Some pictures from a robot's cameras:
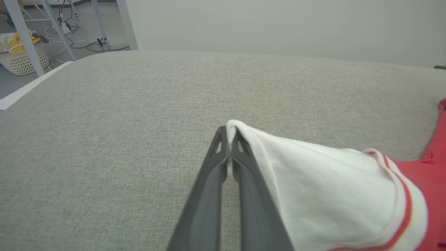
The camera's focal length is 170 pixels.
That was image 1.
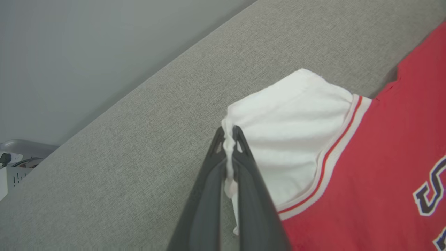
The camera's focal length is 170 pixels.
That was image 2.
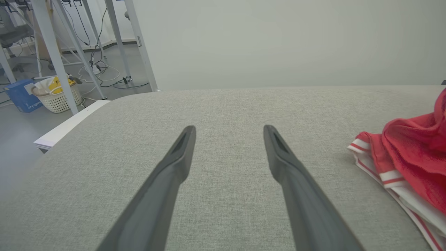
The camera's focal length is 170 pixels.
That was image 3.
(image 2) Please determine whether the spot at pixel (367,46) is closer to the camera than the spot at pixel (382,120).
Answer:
no
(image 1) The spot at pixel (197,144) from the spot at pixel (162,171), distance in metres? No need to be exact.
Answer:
0.04 meters
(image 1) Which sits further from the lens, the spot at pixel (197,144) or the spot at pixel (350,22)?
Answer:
the spot at pixel (350,22)
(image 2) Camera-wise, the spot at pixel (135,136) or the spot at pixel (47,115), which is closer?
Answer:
the spot at pixel (135,136)
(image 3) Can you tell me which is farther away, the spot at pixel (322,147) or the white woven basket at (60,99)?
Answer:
the white woven basket at (60,99)
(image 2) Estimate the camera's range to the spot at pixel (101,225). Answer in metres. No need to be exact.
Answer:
0.15 meters
